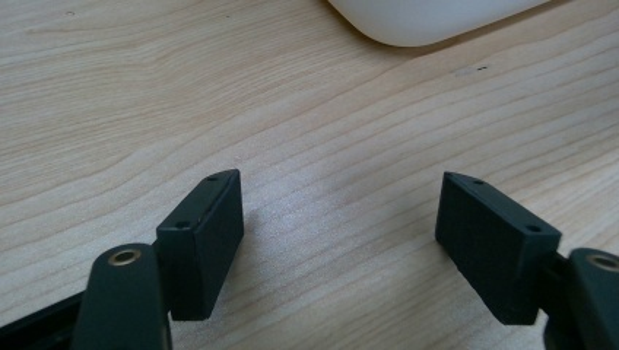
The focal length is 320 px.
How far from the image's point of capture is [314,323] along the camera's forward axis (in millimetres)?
94

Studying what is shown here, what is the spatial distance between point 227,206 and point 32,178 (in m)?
0.087

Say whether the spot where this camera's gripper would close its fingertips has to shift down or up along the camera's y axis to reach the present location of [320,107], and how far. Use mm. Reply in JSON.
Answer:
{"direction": "up", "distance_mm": 36}

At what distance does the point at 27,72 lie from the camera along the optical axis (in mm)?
141

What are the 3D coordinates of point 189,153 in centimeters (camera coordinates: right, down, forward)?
(-4.7, -0.8, 12.2)

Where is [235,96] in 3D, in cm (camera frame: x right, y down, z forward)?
(-3.2, -3.4, 13.6)

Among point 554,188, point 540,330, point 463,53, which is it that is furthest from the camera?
point 463,53

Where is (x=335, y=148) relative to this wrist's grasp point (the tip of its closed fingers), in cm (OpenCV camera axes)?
(0.0, -1.8, 1.0)

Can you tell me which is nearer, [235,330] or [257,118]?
[235,330]

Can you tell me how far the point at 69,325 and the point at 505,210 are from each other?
3.54 inches

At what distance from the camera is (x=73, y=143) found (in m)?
0.124

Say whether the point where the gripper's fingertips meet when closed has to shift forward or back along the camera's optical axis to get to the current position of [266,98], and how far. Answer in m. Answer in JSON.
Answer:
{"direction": "forward", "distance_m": 0.022}

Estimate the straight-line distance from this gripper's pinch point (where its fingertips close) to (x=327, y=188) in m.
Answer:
0.004

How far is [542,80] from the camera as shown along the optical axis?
142mm

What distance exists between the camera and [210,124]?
0.423 feet

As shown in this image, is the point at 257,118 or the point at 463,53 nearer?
the point at 257,118

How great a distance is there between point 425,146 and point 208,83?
9.6 cm

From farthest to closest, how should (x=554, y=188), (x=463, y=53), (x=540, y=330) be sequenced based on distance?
(x=463, y=53)
(x=554, y=188)
(x=540, y=330)

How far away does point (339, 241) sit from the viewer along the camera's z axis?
0.106 metres

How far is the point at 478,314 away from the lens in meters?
0.095

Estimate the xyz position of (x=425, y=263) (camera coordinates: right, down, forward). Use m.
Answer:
(0.037, 0.028, 0.102)

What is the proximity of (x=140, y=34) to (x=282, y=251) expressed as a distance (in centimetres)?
13.1

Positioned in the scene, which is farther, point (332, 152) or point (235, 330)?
point (332, 152)

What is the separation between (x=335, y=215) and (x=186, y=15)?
0.132 metres

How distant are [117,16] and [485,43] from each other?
0.186 metres

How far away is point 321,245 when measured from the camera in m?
0.105

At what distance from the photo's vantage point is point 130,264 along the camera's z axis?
0.062 m
